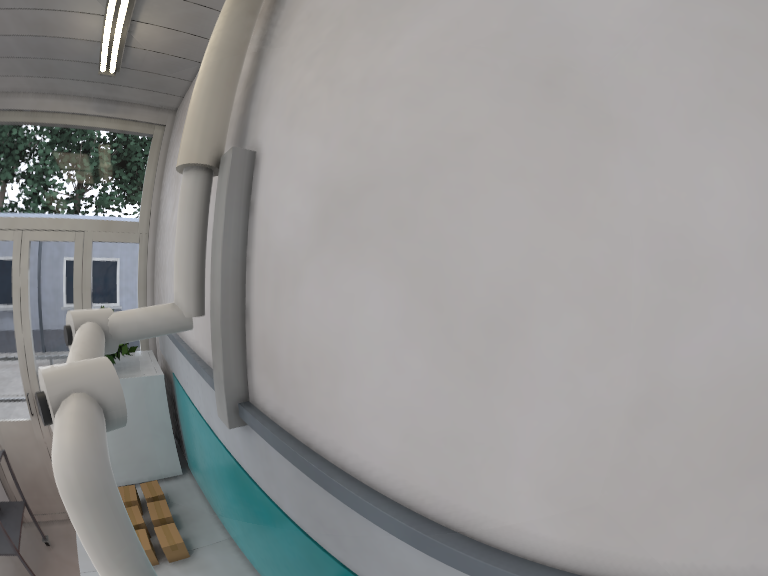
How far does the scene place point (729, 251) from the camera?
0.133 m

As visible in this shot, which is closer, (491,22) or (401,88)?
(491,22)

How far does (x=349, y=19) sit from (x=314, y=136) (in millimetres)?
245

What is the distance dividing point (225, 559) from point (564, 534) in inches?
51.98

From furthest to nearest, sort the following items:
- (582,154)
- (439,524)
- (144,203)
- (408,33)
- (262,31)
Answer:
(144,203) → (262,31) → (408,33) → (439,524) → (582,154)

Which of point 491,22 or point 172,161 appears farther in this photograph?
point 172,161

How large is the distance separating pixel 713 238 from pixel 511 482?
284 mm

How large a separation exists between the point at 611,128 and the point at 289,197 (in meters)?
0.481

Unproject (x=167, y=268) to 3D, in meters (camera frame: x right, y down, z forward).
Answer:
(-1.165, -0.105, 1.426)

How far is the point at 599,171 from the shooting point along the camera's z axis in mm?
207

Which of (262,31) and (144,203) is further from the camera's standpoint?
(144,203)

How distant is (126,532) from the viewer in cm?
17.5

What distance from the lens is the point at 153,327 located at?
563 mm

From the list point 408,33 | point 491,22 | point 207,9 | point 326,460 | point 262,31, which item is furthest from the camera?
point 207,9

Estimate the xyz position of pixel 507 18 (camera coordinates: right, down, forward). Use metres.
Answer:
(0.138, -0.300, 0.243)

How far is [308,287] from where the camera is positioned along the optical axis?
474mm

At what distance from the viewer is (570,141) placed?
22.1 centimetres

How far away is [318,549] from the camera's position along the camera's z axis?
1.559 feet

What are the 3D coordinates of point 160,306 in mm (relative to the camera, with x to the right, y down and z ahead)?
(-506, 42, 592)

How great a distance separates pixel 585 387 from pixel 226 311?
0.634m

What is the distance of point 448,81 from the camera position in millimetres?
301

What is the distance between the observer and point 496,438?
0.888 feet

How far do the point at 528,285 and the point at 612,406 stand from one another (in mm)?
130
